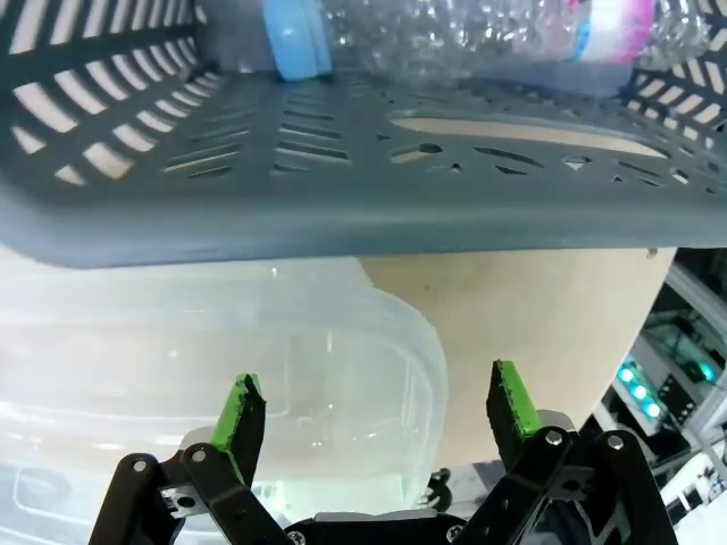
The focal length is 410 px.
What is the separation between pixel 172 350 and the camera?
19.8 centimetres

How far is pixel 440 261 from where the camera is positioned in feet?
0.644

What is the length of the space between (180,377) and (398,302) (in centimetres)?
12.6

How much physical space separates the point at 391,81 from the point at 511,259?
0.109 m

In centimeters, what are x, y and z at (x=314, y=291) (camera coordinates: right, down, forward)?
(-2.3, 0.5, 19.3)

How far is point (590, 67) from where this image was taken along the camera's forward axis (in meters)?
0.151

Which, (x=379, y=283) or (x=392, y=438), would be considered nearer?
(x=379, y=283)

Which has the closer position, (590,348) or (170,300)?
(170,300)

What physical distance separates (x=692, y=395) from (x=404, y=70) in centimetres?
130.6

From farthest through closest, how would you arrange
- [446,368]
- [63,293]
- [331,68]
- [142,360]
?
[446,368] > [142,360] > [63,293] > [331,68]

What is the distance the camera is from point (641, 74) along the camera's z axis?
15.1cm

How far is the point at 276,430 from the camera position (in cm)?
24.5

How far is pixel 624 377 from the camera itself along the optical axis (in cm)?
160.3

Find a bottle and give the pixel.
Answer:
[477,28]

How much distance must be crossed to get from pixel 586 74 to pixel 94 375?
30.3 cm

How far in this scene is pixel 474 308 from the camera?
0.215 m

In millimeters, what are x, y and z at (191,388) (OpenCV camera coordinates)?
(-98, 62, 214)

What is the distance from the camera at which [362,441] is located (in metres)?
0.263
